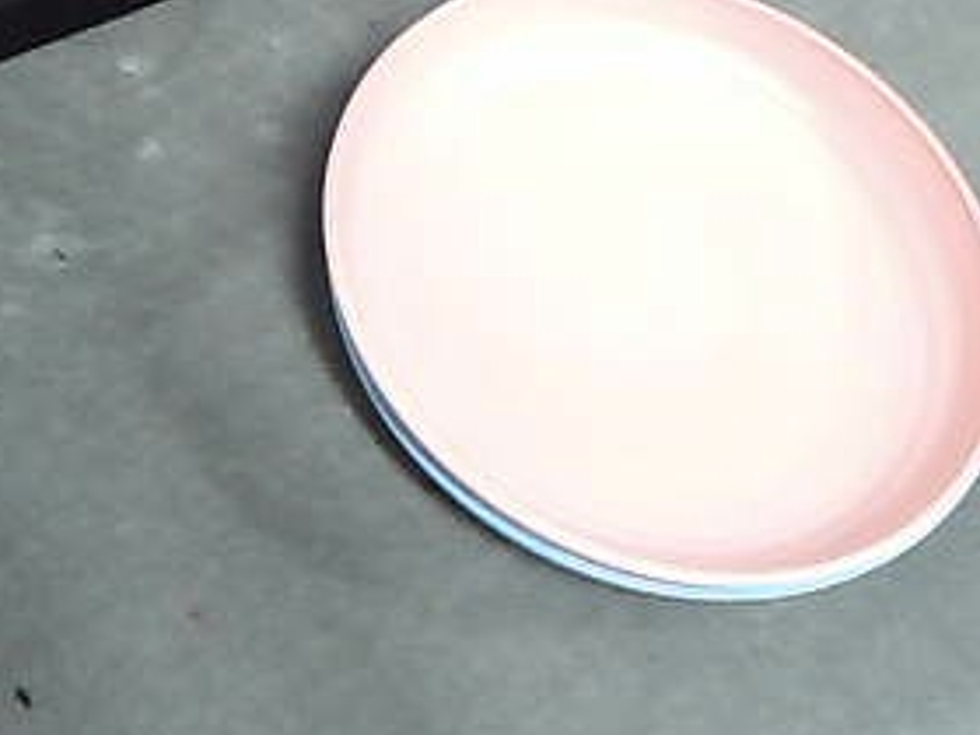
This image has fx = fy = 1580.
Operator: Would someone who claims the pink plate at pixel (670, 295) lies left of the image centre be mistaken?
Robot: Yes.
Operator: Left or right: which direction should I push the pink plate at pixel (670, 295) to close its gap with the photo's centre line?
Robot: Left.
